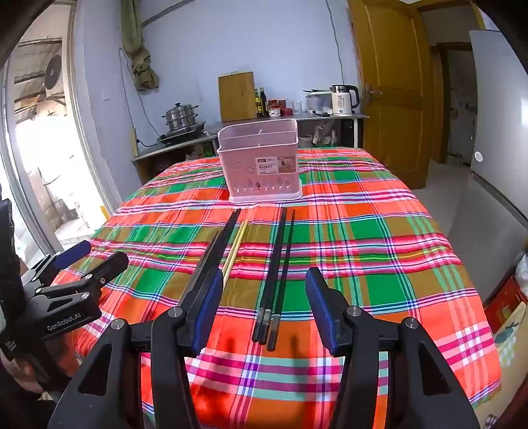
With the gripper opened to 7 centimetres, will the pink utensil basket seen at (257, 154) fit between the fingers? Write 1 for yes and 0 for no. 0
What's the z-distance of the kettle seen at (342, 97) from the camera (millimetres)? 1153 millimetres.
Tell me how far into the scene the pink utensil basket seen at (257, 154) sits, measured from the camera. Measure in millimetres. 343 millimetres.
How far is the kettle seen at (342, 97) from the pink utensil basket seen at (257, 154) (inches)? 48.9 inches.
